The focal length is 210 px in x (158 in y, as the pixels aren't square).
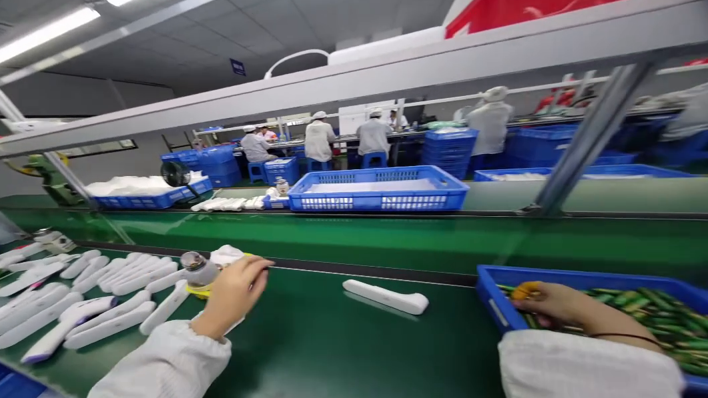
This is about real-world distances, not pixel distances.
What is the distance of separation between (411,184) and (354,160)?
35.52 inches

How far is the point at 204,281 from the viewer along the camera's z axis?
284 mm

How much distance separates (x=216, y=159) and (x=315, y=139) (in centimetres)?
64.2

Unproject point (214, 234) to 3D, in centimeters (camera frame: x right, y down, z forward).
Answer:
(-43.6, 14.6, 56.4)

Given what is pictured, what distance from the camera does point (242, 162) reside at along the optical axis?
1299mm

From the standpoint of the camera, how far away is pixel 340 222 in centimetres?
58.9

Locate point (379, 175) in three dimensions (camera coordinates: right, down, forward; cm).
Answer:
(7.4, -9.7, 73.6)

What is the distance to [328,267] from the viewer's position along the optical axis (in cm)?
48.2

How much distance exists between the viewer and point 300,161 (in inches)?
55.05

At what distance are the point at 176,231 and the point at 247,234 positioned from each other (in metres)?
0.26

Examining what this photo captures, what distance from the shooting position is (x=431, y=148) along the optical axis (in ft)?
3.90

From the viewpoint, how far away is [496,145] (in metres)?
1.11

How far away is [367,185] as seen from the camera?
0.75m

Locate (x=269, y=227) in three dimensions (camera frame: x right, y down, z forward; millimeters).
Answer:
(-249, 113, 575)

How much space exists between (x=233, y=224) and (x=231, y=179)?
2.735 feet

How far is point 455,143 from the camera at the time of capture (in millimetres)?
1147
